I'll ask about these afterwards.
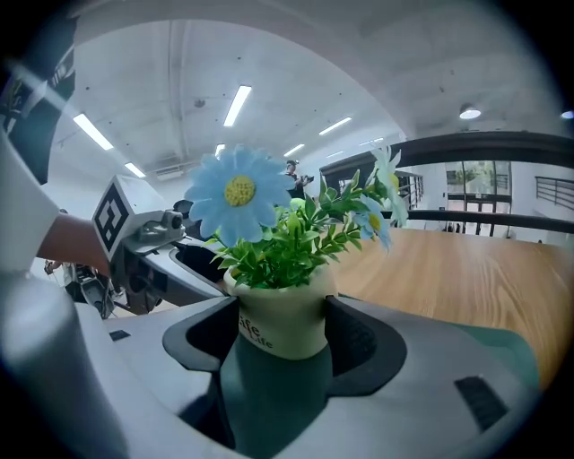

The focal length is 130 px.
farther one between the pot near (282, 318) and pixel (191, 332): pot near (282, 318)
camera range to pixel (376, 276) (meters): 0.2
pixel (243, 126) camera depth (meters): 3.6
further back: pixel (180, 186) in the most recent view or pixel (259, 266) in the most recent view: pixel (180, 186) in the most recent view
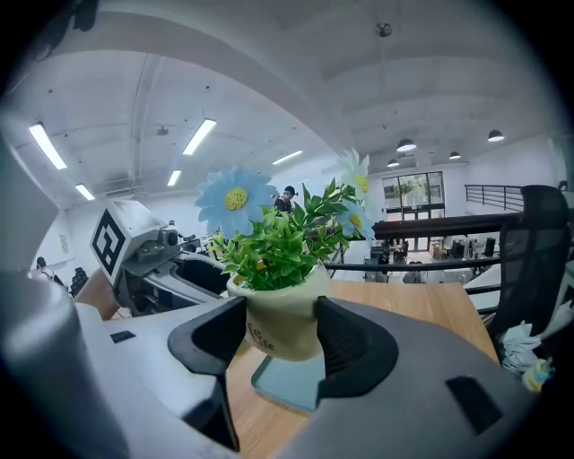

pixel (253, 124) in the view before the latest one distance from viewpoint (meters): 3.6
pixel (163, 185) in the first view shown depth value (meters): 3.9
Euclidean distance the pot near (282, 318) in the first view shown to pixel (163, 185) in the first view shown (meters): 6.1
